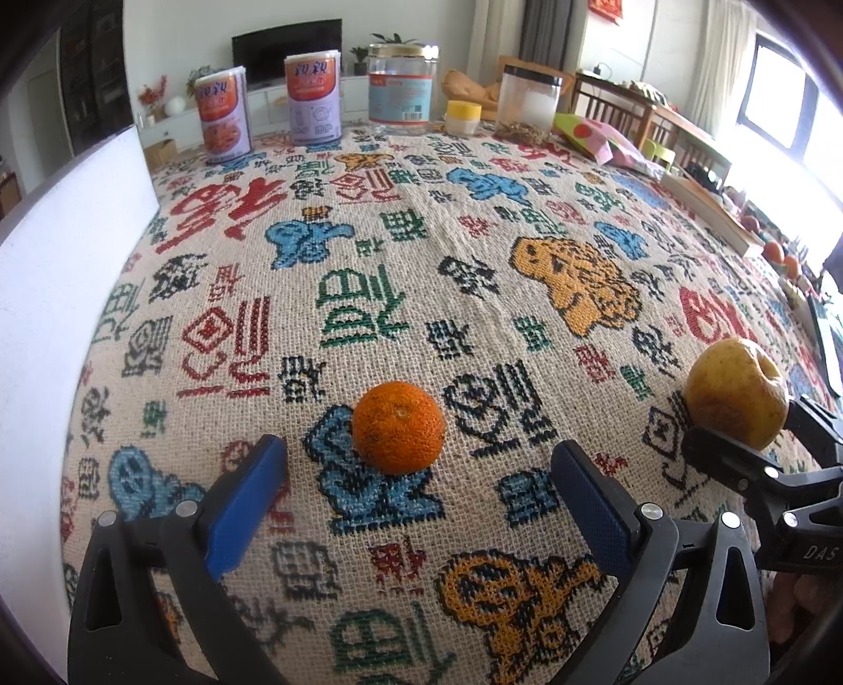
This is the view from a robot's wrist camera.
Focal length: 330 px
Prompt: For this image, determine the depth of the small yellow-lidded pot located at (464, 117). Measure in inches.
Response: 13.5

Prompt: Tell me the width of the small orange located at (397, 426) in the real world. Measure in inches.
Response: 1.2

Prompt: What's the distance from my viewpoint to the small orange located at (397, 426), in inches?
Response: 3.9

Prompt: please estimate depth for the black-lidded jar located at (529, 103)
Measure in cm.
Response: 33.4

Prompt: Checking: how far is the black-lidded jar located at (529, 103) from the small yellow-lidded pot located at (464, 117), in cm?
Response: 10.0

